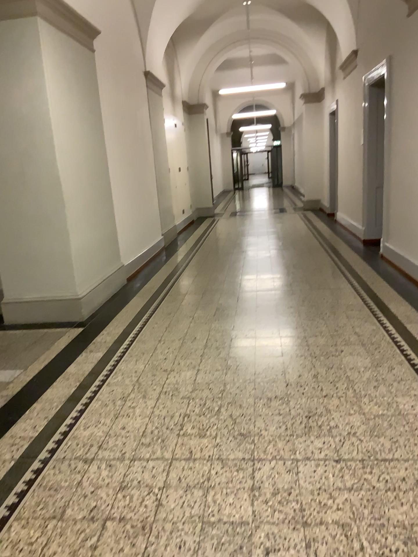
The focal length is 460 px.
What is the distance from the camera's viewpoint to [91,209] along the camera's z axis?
195 inches

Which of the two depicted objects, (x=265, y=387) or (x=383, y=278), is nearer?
(x=265, y=387)

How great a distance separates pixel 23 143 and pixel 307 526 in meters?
3.89

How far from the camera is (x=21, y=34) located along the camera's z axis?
4066mm

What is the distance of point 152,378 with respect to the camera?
3174 mm

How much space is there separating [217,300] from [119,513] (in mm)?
3058

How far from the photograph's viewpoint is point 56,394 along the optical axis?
3059 mm

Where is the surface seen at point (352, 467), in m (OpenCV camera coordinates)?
(0.66, 0.89, 2.11)

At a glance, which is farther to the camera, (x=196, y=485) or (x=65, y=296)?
(x=65, y=296)

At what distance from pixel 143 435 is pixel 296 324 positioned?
197 cm

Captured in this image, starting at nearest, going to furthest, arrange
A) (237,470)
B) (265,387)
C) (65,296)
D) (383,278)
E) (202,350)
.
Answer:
(237,470)
(265,387)
(202,350)
(65,296)
(383,278)

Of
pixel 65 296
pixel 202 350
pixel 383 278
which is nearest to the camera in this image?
pixel 202 350

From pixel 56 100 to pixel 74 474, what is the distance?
3.50 m

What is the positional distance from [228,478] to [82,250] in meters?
3.21

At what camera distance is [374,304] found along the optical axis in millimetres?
4285

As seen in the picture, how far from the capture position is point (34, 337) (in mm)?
4246

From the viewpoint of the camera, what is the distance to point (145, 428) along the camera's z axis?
2559 millimetres

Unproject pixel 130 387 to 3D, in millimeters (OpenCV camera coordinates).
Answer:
(-513, 762, 3068)

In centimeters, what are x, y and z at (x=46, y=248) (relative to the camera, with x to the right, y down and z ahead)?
(-157, -24, 448)

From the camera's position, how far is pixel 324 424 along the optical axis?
2.49 m

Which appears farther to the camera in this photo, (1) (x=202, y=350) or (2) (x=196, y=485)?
(1) (x=202, y=350)

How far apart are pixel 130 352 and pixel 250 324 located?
43.4 inches

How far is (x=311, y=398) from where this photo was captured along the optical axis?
9.11ft
